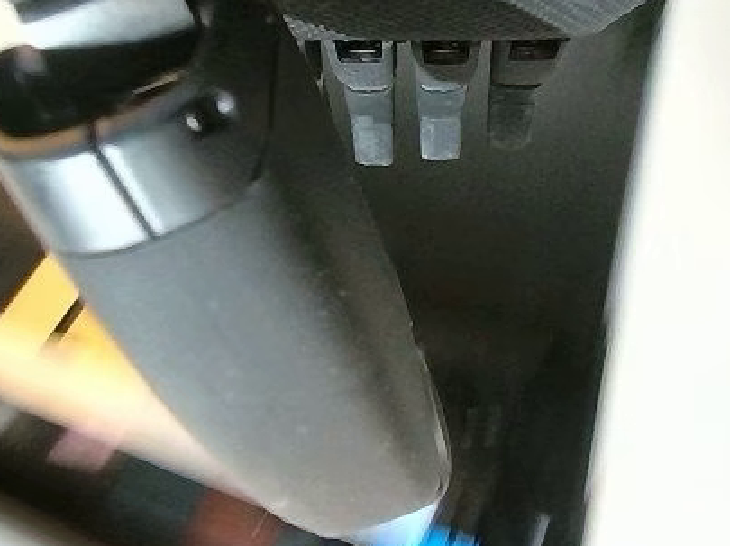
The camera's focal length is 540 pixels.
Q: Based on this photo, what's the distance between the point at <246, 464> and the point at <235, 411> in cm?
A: ~1.5 cm
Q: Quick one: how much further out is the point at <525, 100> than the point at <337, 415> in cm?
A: ~5.9 cm
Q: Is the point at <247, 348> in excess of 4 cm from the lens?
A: Yes
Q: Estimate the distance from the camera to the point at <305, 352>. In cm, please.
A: ~6.9 cm
